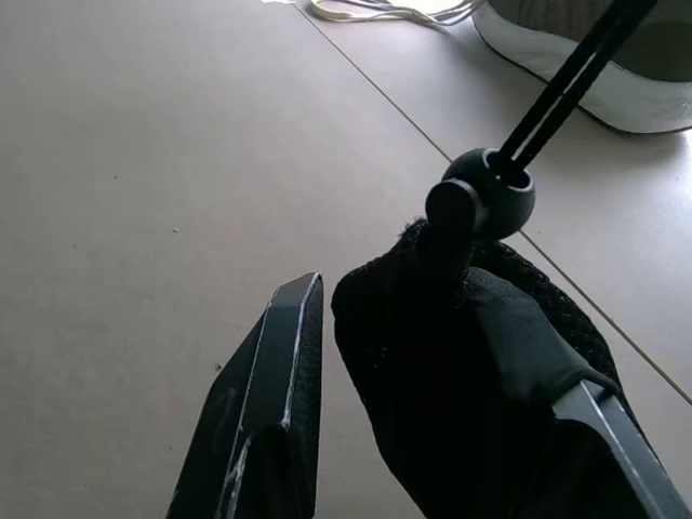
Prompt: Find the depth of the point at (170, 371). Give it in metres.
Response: 0.168

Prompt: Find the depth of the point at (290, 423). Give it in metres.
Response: 0.059

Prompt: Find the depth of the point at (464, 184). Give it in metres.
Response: 0.071

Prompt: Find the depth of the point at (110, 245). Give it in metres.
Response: 0.207

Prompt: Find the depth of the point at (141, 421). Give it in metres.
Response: 0.154

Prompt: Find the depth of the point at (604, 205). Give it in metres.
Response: 0.275

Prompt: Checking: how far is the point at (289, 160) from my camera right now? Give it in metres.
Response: 0.269

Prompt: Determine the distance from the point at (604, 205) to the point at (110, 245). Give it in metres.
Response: 0.291

